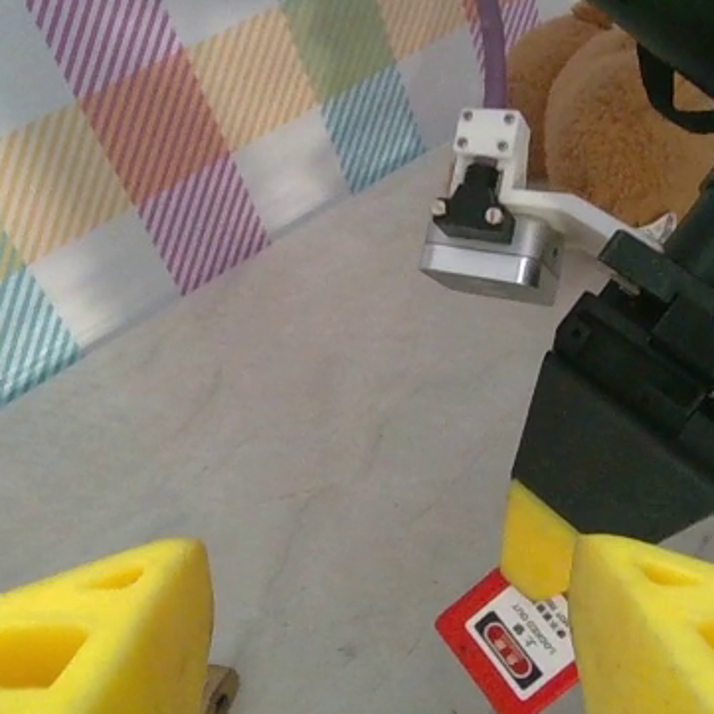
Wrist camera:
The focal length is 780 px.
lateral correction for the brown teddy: Right
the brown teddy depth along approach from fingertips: 0.355 m
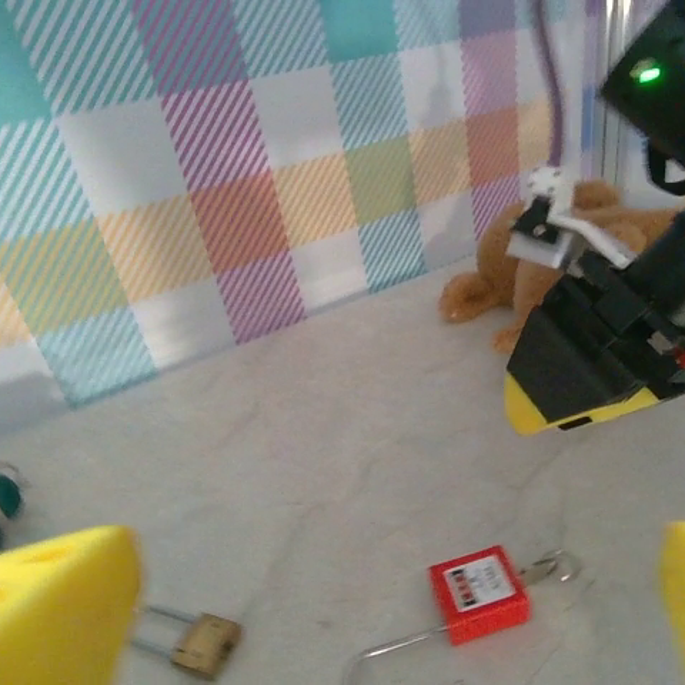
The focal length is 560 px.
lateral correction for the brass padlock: Left
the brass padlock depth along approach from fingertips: 0.128 m
